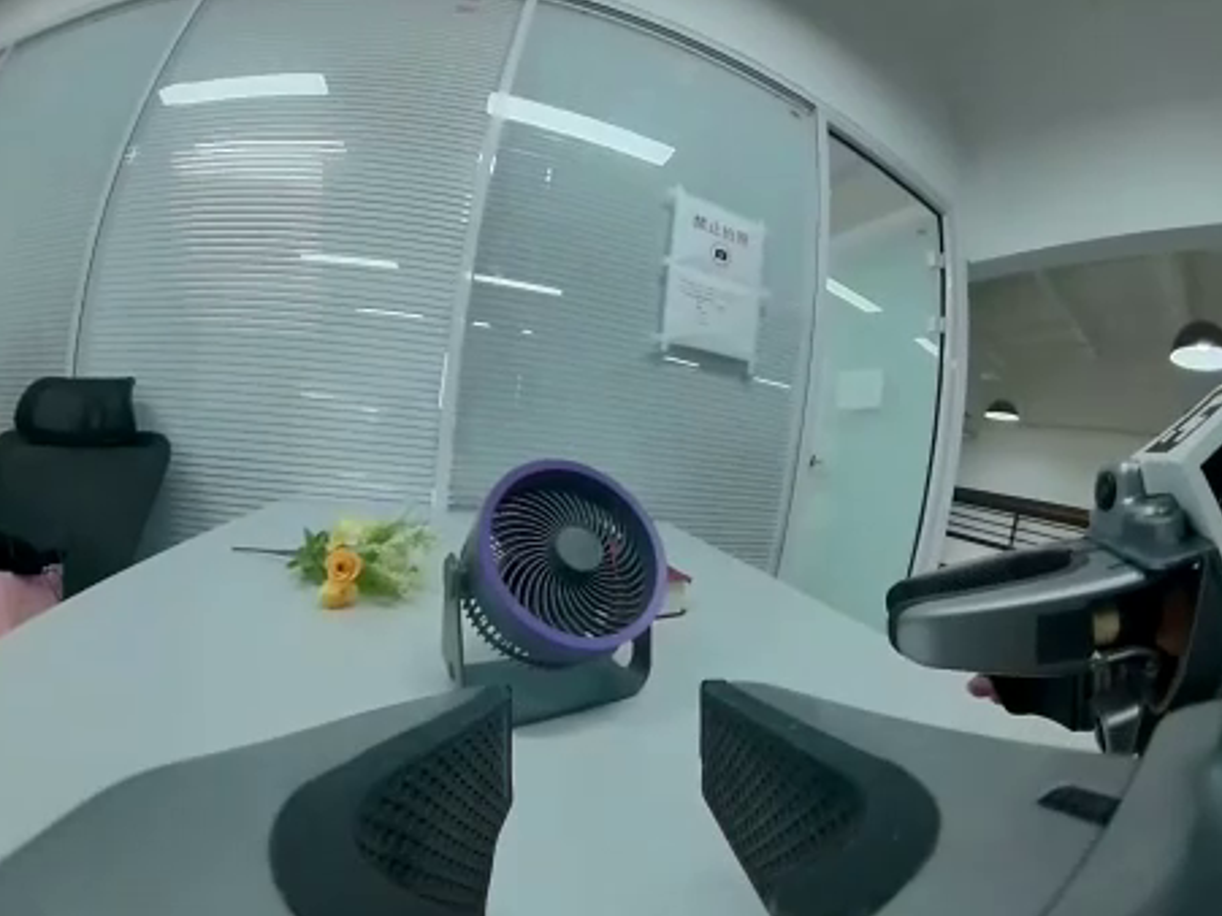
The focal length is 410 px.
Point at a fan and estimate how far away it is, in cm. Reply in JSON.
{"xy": [559, 573], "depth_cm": 28.8}
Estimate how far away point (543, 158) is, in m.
0.929
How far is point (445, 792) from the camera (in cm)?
6.7
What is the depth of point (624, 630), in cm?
27.8
